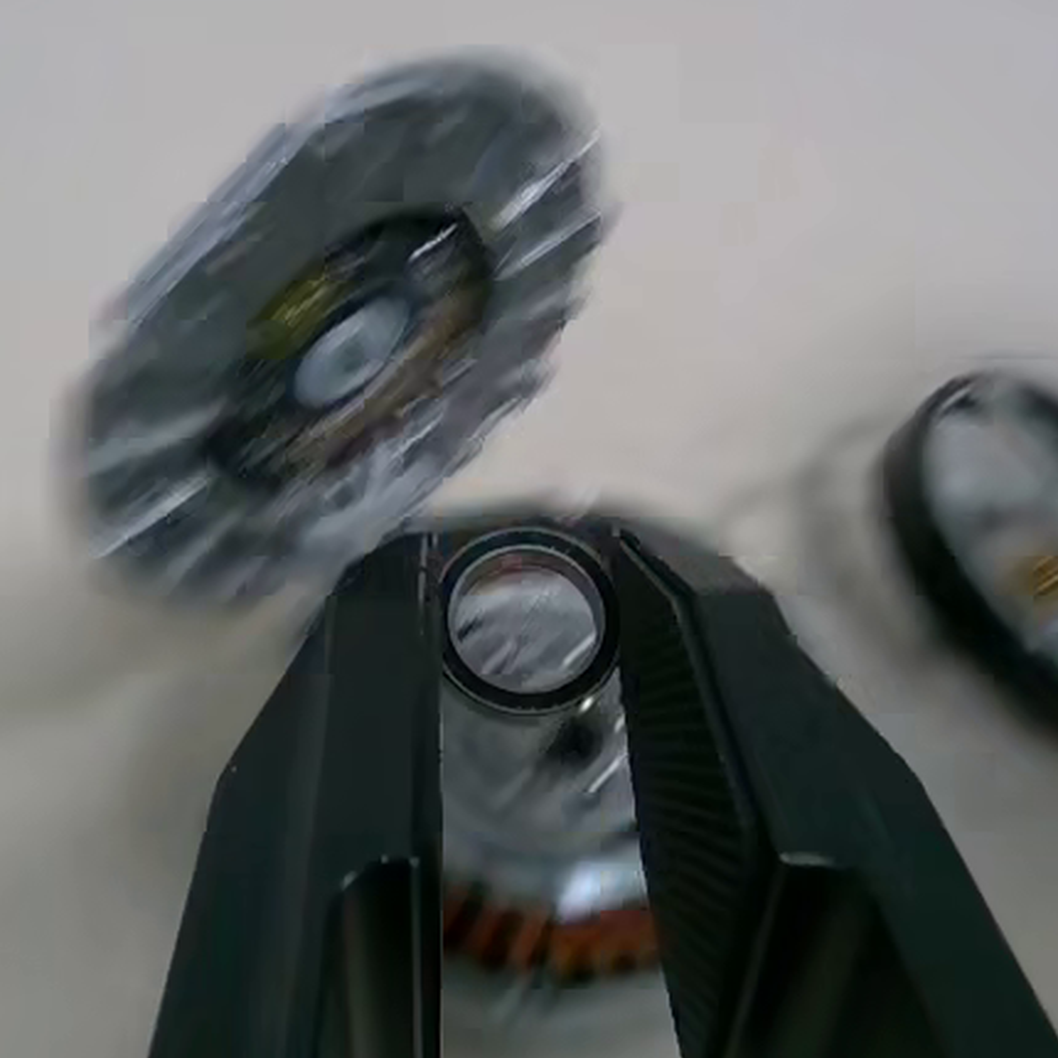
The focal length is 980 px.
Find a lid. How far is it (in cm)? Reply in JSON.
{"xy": [370, 294], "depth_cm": 13.8}
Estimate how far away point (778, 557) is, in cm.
21.2
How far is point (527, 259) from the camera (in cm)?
15.4
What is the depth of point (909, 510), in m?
0.194
